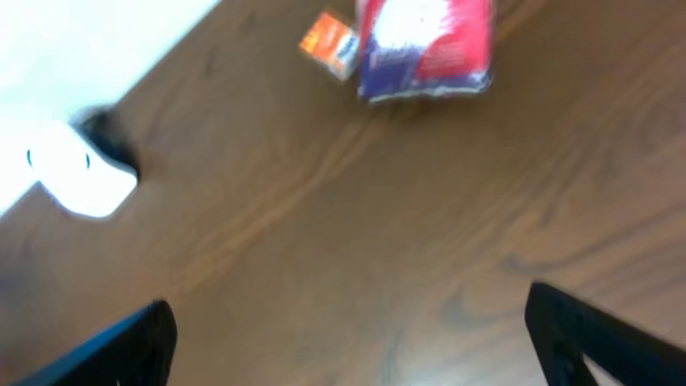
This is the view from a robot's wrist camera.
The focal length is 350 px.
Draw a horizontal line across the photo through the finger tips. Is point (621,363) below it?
Yes.
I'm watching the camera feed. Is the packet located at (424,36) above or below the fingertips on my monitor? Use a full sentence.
In the photo, the packet located at (424,36) is above the fingertips.
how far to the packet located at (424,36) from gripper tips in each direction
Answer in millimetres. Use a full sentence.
The TCP reaches the packet located at (424,36) after a tool-frame translation of 77 mm right, 68 mm up and 282 mm forward.
